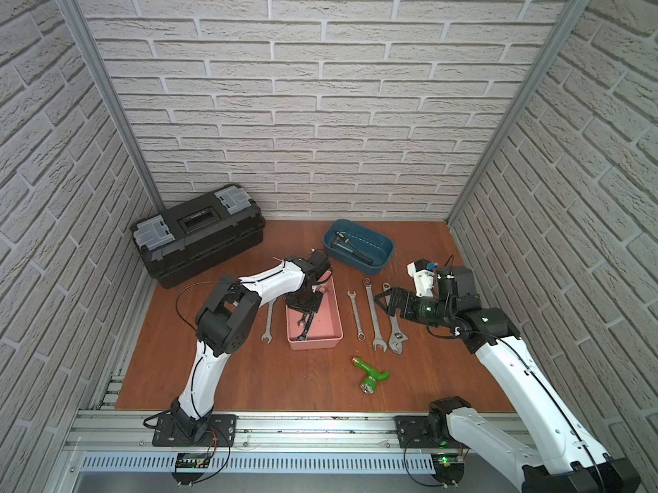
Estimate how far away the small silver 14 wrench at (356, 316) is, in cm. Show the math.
Real span ≈ 16.2 cm
Endpoints: (351, 292), (362, 340)
Apparent span = √((362 - 351)² + (340 - 292)²) = 49 px
Focal length ≈ 300 px
Depth = focal length × real span / apparent span = 300 × 16.2 / 49 = 99.2 cm
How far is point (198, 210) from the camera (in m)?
1.007
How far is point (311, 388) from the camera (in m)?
0.824
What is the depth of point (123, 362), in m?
0.891
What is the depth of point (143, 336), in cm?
91.8
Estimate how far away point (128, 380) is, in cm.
84.7
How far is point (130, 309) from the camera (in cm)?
102.5
